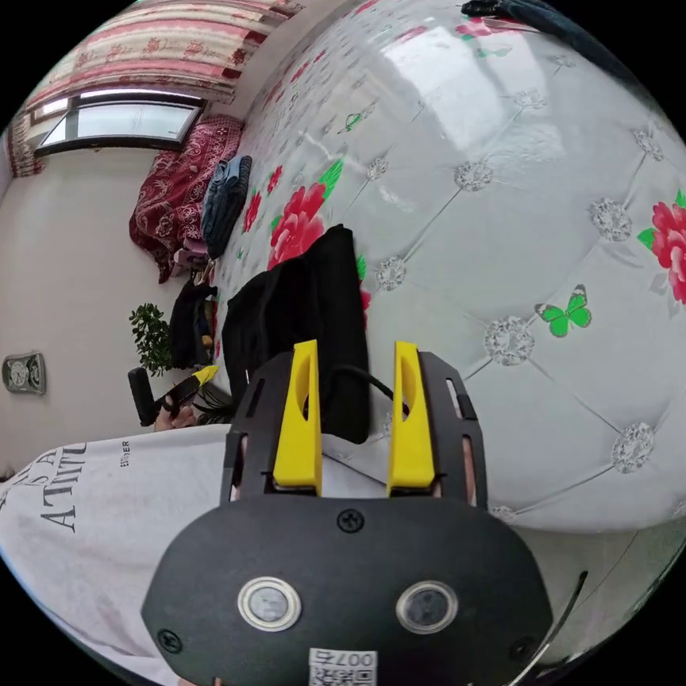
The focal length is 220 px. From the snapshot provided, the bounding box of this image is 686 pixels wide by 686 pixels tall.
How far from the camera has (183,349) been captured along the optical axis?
953 mm

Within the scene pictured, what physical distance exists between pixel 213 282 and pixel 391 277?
1.217m

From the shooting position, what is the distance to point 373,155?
247 millimetres

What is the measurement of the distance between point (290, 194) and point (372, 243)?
328 mm

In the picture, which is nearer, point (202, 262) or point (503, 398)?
point (503, 398)

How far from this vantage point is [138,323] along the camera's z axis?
42.13 inches

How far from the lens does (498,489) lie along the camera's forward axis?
0.453 ft

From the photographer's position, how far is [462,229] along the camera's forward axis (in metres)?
0.171

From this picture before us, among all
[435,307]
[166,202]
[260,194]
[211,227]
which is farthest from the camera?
[166,202]

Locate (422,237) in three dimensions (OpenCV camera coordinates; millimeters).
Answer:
(80, -105, 201)

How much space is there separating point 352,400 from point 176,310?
1.103 metres

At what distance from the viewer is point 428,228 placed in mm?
197

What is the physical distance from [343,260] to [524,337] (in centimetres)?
21.0

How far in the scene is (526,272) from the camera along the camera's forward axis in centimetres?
13.3

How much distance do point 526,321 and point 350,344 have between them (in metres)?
0.175

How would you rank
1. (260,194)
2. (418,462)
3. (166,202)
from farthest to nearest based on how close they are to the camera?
(166,202) → (260,194) → (418,462)

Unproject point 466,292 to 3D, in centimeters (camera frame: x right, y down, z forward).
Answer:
(10.5, -4.3, 17.1)

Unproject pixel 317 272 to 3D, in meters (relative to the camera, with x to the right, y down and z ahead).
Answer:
(-0.033, -0.093, 0.287)

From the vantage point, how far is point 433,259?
0.638 feet

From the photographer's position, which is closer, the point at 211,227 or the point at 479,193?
the point at 479,193

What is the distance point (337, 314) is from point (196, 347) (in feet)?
3.302

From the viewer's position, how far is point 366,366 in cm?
25.2

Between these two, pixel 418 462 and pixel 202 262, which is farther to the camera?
pixel 202 262
